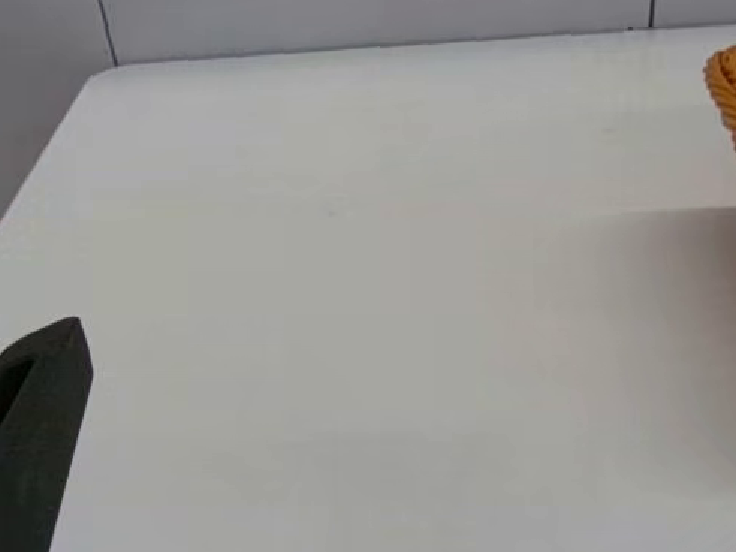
From where this photo was taken, how far away is the point at <655, 112>? Report lengths in millimetres.
616

Which of these two is further from the camera: the point at <252, 41>, the point at <135, 299>?
point at <252, 41>

What distance separates the point at <655, 112> from the point at <471, 160>? Report lengths in millimetres.
128

Work out whether the point at <377, 216> or the point at <216, 145> is the more distant one.
point at <216, 145>

How far from the camera would you say the point at <471, 160> is? Report lengths in millimetres.
583

